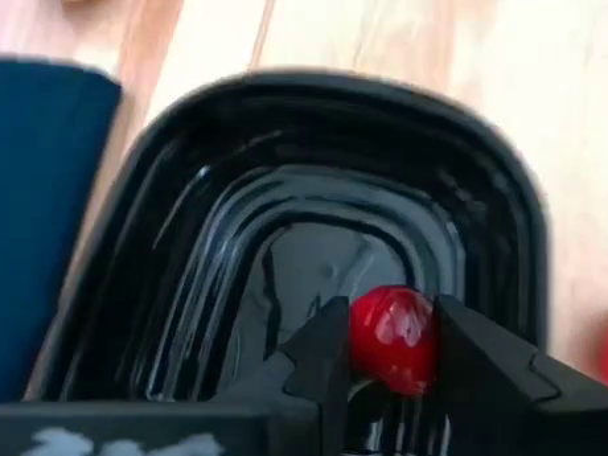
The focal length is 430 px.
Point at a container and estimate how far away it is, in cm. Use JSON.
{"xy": [316, 187], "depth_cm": 18.5}
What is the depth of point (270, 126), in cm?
16.8
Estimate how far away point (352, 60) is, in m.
0.210
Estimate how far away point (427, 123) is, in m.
0.154
